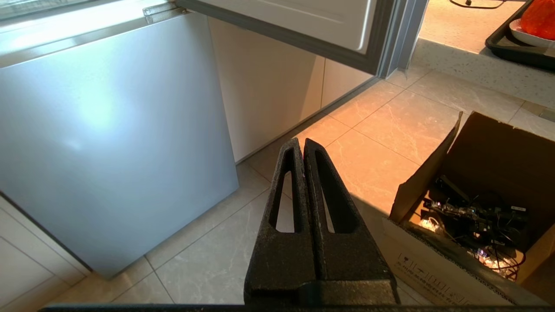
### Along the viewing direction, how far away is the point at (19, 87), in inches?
About 22.1 in from the camera.

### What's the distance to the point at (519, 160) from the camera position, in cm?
Roughly 92.6 cm.

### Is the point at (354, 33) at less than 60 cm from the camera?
yes

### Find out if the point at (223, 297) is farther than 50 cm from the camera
yes

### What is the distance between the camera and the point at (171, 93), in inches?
The depth is 31.3 in.

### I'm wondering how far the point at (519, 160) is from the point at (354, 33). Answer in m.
Around 0.909 m, point to point.

